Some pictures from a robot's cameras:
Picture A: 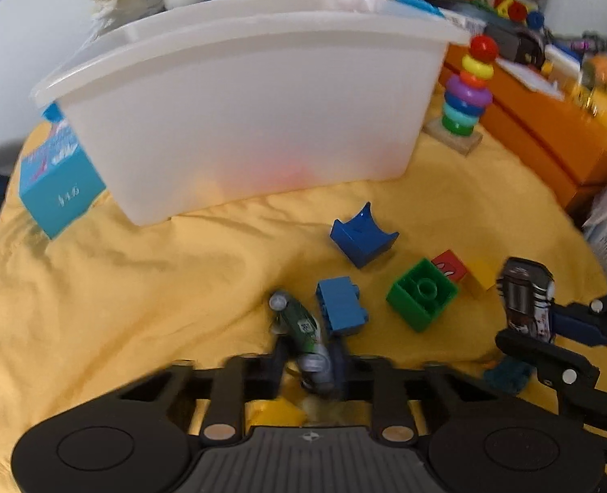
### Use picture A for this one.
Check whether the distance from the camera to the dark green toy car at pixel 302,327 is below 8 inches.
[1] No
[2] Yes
2

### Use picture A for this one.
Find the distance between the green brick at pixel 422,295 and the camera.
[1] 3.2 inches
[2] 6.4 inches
2

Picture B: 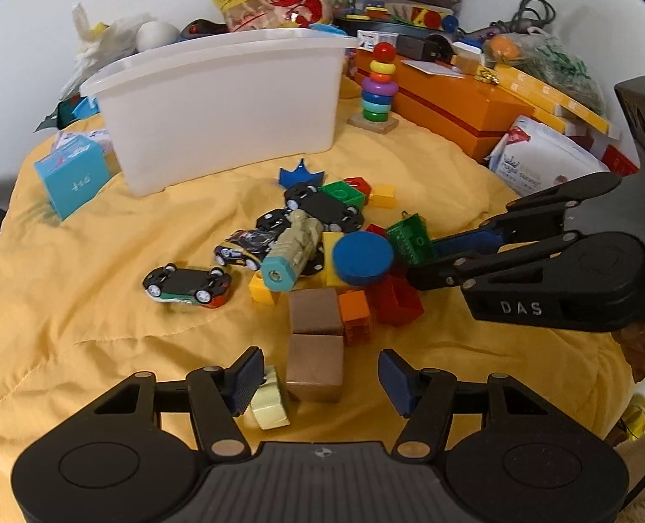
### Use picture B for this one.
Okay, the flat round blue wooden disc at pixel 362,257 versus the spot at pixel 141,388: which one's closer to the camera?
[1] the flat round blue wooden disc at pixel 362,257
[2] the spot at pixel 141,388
2

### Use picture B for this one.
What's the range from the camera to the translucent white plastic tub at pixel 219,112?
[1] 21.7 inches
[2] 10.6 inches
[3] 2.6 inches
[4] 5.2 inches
2

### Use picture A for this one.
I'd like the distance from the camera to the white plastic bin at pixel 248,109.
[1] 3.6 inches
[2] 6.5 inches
2

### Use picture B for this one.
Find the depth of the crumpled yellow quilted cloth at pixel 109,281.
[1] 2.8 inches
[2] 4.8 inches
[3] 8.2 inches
3

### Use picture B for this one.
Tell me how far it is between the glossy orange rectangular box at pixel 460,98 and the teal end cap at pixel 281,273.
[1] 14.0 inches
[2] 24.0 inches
1

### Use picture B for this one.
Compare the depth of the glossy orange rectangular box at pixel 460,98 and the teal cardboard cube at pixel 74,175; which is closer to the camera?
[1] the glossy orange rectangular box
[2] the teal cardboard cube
2

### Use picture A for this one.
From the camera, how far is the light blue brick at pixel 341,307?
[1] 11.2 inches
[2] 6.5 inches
2

